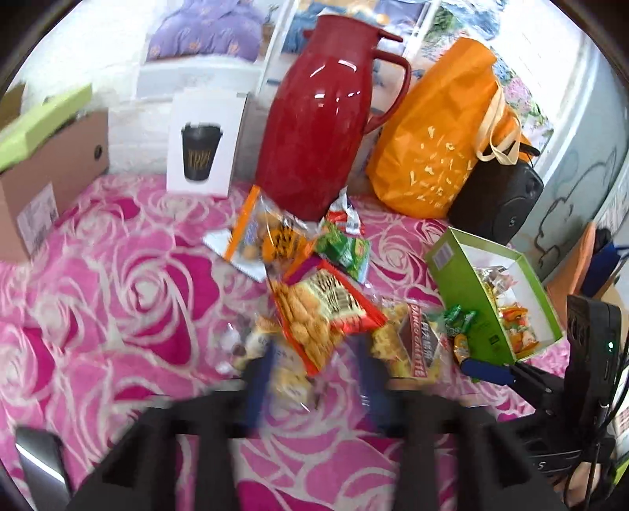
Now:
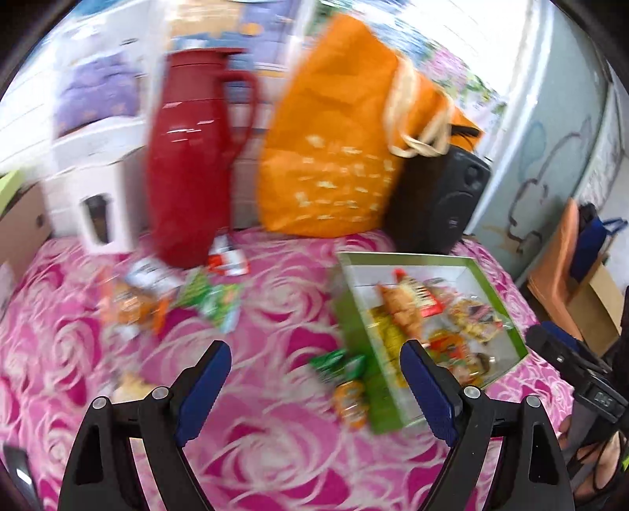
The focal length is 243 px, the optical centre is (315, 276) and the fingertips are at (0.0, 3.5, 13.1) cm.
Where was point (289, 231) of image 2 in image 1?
[392, 204]
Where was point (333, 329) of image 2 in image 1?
[436, 293]
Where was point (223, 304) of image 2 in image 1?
[355, 255]
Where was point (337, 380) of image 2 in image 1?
[454, 331]
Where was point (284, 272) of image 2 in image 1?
[390, 238]
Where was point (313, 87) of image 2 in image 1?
[447, 89]
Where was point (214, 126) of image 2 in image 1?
[359, 95]
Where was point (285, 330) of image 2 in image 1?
[405, 288]
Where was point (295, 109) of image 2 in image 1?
[429, 102]
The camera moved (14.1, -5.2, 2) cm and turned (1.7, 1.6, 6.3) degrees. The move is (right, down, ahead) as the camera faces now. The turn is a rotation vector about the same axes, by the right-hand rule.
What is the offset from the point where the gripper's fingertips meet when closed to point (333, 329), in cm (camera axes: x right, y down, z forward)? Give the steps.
Match in image 1: (436, 293)
Lens distortion: too large to triangulate
Depth ≈ 29.6 cm
Right of the camera ≈ 2.3 cm
Down from the camera ≈ 6.7 cm
Offset = (right, down, depth) − fingertips = (2.3, 6.7, 29.6) − (0.0, 3.5, 13.1) = (2.3, 3.2, 16.5) cm
Between the fingers? no
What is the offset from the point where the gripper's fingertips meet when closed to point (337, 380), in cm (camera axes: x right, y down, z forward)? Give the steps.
Match in image 1: (454, 331)
Lens distortion: too large to triangulate
Depth ≈ 23.1 cm
Right of the camera ≈ 2.2 cm
Down from the camera ≈ 10.6 cm
Offset = (right, down, depth) − fingertips = (2.2, 10.6, 23.1) − (0.0, 3.5, 13.1) = (2.2, 7.1, 10.0) cm
Between the fingers? no
